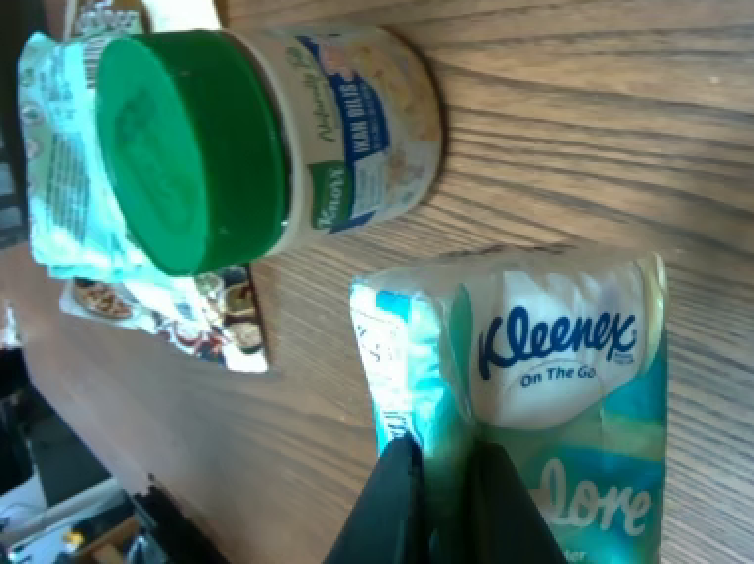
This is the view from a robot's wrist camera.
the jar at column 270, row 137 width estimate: 2.3 in
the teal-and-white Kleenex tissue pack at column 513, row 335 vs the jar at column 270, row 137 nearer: the teal-and-white Kleenex tissue pack
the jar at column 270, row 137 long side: 4.0 in
